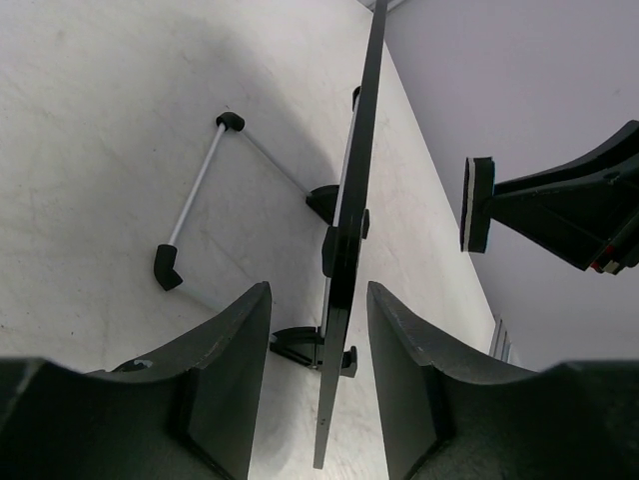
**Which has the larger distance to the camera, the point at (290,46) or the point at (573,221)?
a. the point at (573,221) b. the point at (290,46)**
b. the point at (290,46)

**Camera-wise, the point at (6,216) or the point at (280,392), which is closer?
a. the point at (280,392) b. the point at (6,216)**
b. the point at (6,216)

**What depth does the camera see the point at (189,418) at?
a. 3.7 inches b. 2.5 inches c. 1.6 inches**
b. 2.5 inches

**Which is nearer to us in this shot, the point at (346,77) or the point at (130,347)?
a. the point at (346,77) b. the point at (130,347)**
b. the point at (130,347)

